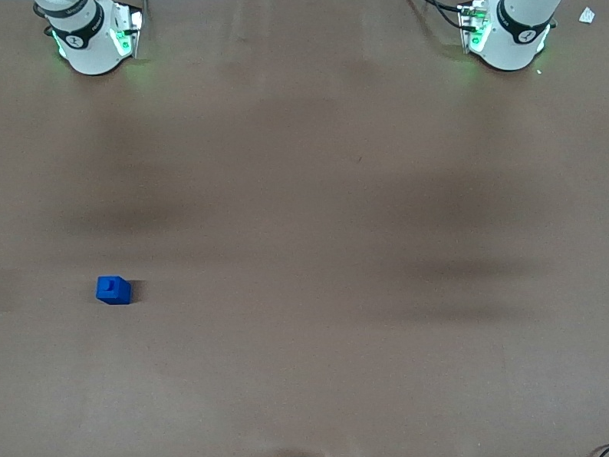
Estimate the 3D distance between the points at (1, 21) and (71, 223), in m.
0.649
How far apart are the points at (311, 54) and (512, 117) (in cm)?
52.3
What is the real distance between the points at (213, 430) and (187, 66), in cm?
87.8
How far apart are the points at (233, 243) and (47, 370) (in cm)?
46.2
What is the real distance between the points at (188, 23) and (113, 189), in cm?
50.1
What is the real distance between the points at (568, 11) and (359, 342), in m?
1.044
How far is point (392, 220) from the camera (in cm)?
114.0
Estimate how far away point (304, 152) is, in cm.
120.2
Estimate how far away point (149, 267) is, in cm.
112.0
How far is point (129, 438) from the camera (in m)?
0.992
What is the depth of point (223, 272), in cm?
110.8
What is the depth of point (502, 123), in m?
1.226
